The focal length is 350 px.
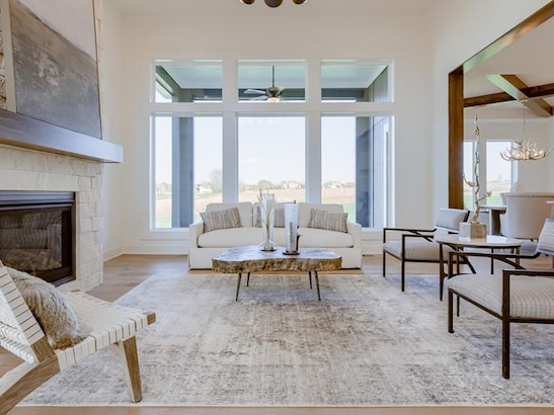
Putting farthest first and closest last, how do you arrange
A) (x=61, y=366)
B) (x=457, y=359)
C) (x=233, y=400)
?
(x=457, y=359) > (x=233, y=400) > (x=61, y=366)

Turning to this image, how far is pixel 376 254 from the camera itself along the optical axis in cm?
585

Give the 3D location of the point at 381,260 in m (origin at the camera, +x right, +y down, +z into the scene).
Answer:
(1.56, 0.80, 5.28)

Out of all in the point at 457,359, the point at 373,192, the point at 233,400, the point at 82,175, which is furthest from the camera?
the point at 373,192

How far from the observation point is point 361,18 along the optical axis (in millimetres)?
5884

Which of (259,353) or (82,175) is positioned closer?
(259,353)

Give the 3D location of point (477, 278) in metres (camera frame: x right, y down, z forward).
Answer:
(1.25, 0.45, 2.23)

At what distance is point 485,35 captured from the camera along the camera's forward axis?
14.1 feet

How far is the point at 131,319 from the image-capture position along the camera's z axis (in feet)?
5.29

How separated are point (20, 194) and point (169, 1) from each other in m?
4.15

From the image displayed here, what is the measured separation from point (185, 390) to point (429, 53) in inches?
246

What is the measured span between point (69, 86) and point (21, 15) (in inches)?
25.6

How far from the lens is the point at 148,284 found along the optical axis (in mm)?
3712

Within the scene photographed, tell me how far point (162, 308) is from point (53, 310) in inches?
67.5

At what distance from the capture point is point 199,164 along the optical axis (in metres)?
6.00

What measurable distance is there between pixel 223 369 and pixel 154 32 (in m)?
5.71

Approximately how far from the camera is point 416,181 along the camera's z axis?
604 cm

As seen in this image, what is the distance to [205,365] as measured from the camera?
1971 millimetres

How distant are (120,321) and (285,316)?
4.92 ft

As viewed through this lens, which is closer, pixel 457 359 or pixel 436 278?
pixel 457 359

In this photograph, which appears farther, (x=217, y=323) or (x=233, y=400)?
(x=217, y=323)

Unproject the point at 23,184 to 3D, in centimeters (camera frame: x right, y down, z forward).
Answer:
(-198, -18, 262)

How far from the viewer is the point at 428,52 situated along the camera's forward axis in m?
5.94
